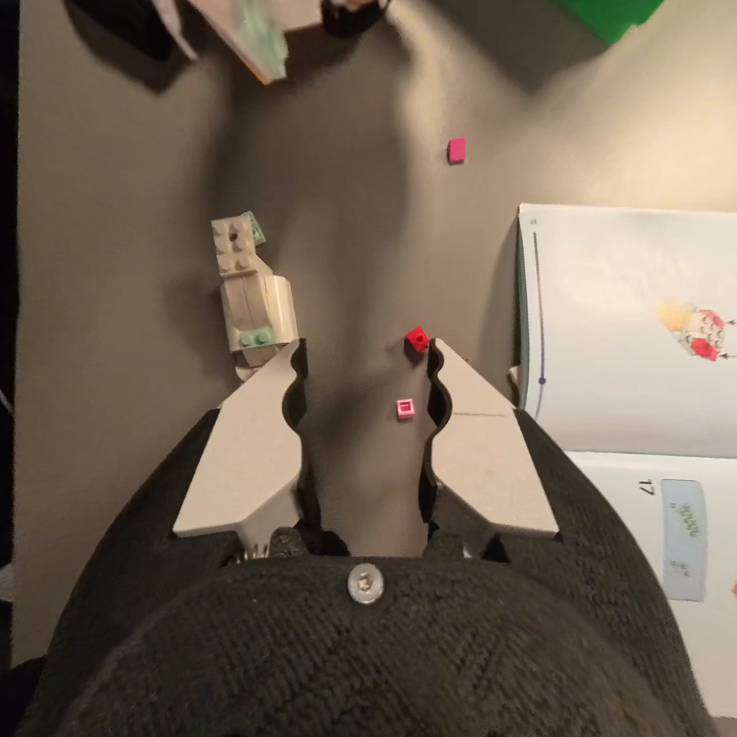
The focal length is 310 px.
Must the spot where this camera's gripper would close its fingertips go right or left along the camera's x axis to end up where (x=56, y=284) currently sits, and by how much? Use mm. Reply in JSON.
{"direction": "left", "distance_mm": 163}

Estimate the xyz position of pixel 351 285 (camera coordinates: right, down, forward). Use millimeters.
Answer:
(-9, -43, 160)

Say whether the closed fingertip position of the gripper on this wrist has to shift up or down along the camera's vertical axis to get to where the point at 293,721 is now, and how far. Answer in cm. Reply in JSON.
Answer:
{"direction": "down", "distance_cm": 5.7}

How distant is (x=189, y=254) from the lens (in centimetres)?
16.1

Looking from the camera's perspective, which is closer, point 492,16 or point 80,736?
point 80,736

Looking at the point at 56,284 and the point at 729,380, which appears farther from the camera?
the point at 56,284

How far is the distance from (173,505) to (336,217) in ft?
0.476

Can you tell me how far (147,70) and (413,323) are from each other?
192mm

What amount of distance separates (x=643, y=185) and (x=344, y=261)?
15.7cm

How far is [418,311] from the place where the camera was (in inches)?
6.26

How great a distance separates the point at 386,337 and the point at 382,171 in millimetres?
86

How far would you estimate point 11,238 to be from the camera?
0.539 feet

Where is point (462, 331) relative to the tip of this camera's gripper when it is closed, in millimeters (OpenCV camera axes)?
(48, -6, 5)

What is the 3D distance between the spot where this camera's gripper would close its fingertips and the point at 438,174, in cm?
9.4

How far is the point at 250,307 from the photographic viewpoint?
138mm

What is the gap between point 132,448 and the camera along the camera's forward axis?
0.160 meters

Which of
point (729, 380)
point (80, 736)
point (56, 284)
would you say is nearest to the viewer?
point (80, 736)

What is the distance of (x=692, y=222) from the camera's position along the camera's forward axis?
0.154 m

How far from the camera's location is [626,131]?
0.518 feet

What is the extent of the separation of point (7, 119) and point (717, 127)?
0.373 m

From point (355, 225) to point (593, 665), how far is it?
168mm

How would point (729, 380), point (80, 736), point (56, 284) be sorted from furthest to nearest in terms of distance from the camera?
point (56, 284)
point (729, 380)
point (80, 736)

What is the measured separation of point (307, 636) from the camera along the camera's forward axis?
0.146ft

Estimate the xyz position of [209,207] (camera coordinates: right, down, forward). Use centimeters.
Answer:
(-8.3, -8.4, 16.1)

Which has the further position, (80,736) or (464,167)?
(464,167)

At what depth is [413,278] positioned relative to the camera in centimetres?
15.9

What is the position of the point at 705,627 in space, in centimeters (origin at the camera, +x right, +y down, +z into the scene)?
(16.1, 12.3, 14.7)
